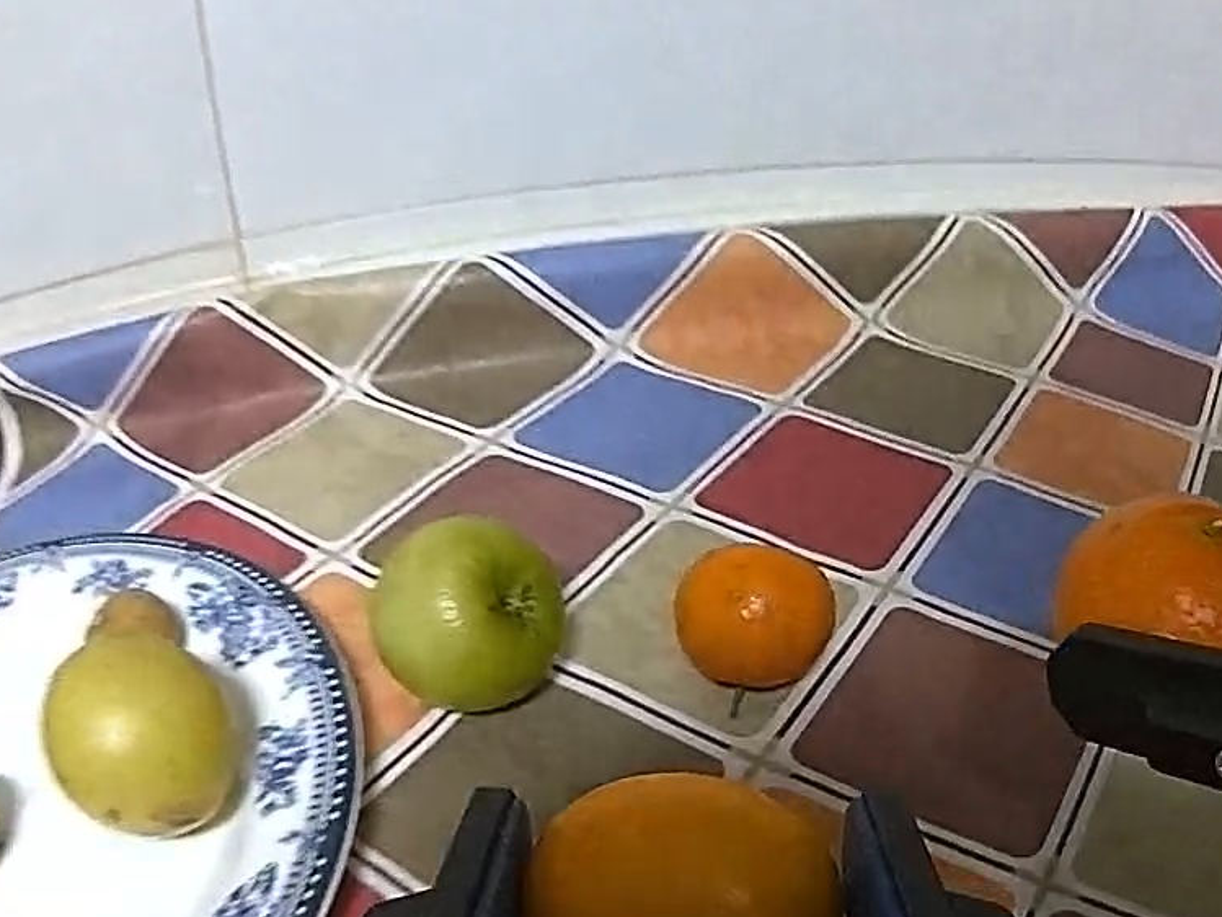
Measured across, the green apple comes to 4.9 cm.
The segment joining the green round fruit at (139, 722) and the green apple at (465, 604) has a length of 8.3 cm.
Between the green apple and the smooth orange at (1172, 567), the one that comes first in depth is the smooth orange.
